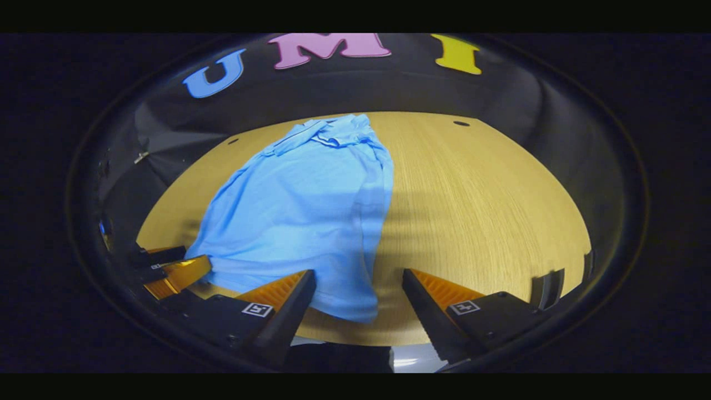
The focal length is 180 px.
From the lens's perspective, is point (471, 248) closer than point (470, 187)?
Yes

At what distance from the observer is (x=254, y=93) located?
19.71 inches

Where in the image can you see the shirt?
[300,205]

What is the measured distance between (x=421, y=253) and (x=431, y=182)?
0.142 meters

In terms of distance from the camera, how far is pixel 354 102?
0.620m

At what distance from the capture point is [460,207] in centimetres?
21.8

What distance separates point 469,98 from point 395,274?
82.0 centimetres

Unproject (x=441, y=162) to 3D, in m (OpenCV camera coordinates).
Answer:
(0.165, -0.093, 0.310)

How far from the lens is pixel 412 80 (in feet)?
1.624

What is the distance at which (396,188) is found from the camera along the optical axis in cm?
26.2

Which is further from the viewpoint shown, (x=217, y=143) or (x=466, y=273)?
(x=217, y=143)

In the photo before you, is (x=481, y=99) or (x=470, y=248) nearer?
(x=470, y=248)

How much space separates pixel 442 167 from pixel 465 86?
56.0 centimetres

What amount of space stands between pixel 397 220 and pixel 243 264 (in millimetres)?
201

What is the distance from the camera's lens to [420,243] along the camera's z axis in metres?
0.185

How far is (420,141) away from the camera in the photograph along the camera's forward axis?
390 mm

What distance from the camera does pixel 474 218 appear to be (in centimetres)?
20.1

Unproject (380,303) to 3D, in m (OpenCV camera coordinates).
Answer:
(0.022, 0.105, 0.140)
